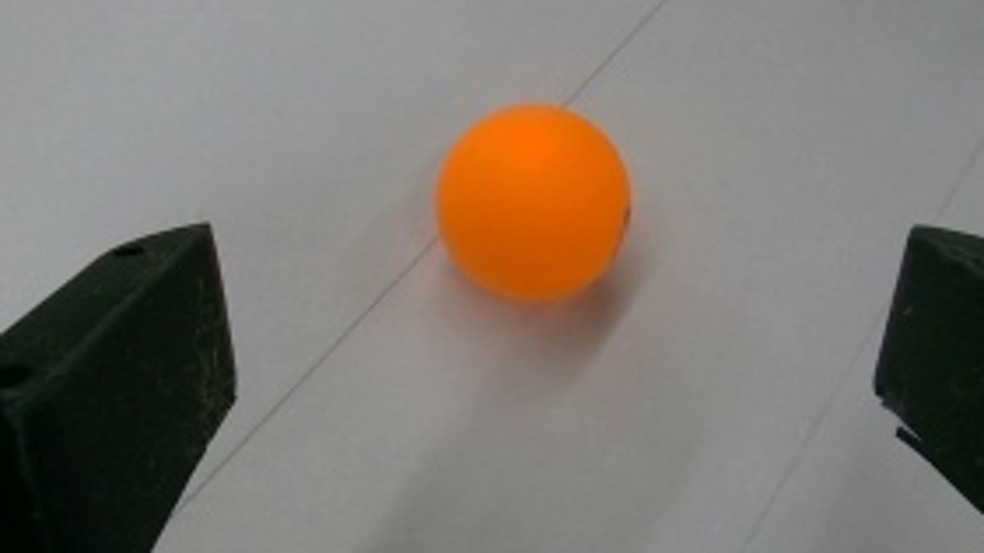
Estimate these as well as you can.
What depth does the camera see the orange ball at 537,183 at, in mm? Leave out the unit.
140
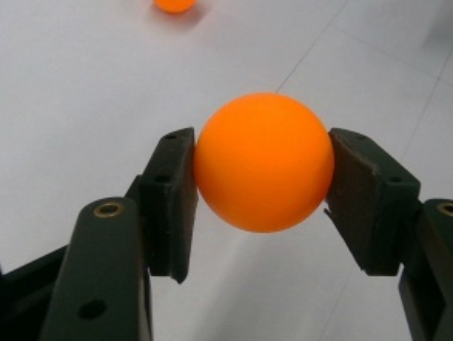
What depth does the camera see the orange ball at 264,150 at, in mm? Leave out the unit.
93
